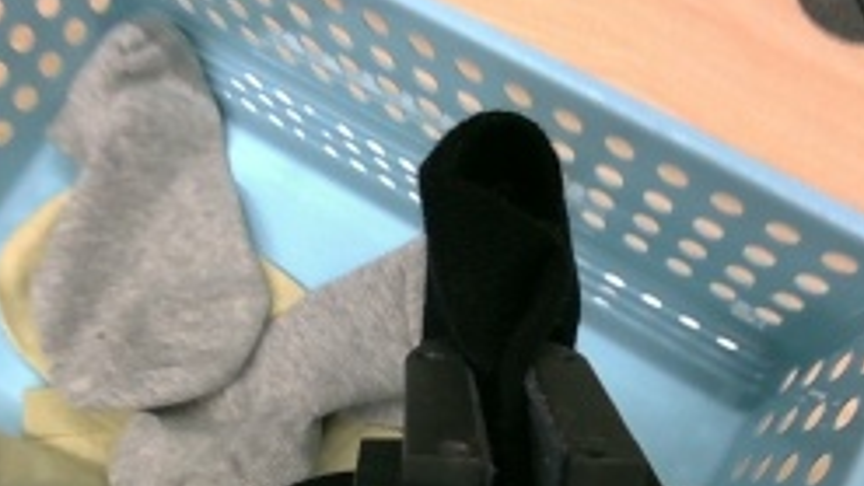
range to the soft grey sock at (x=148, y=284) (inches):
10
